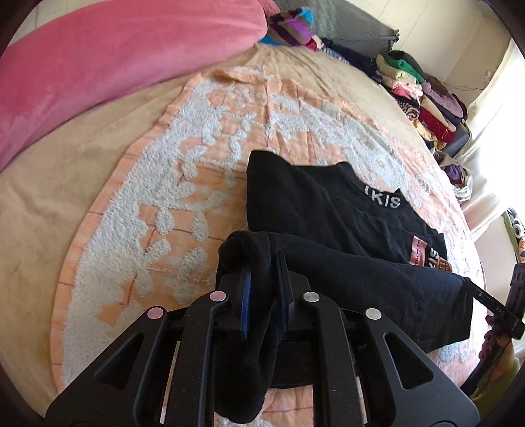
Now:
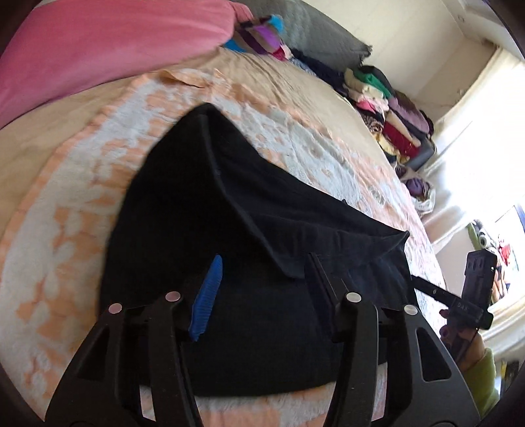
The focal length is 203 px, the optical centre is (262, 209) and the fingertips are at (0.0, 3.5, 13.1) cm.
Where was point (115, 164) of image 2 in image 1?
[199, 161]
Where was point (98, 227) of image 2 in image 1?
[194, 222]
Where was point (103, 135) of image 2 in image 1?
[175, 134]
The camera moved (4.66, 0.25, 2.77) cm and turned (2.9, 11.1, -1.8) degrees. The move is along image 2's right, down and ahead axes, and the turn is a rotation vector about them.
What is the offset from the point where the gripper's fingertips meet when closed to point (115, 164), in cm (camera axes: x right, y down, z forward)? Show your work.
In image 1: (199, 161)
Lens distortion: too large to triangulate
Estimated depth ≈ 16.8 cm
Right of the camera ≈ -15.3 cm
Down from the camera ≈ -4.8 cm
From the fingertips = (right, down, depth) − fingertips = (-15.3, -4.8, 16.8) − (0.0, 3.5, 13.1) = (-15.3, -8.3, 3.7) cm
Between the fingers? no
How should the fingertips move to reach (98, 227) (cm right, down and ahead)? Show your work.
In image 1: (194, 222)
Lens distortion: too large to triangulate
Estimated depth ≈ 13.1 cm
Right of the camera ≈ -14.0 cm
Down from the camera ≈ 1.5 cm
From the fingertips = (right, down, depth) − fingertips = (-14.0, 1.5, 13.1) − (0.0, 3.5, 13.1) = (-14.0, -2.0, 0.0) cm
Between the fingers? no
